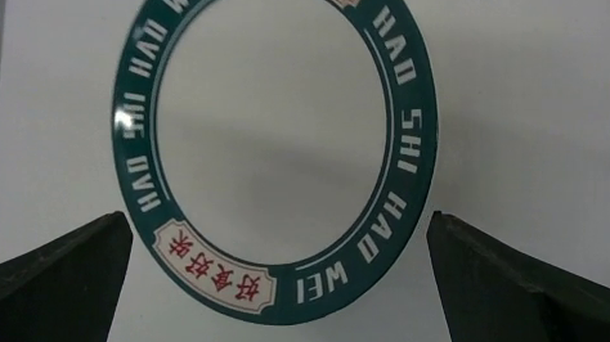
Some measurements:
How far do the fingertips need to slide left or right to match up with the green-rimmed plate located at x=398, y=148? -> 47 millimetres to the right
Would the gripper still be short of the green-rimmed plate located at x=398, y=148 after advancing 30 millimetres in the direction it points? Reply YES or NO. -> YES
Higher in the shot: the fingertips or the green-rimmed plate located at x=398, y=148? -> the green-rimmed plate located at x=398, y=148
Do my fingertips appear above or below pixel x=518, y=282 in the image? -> above
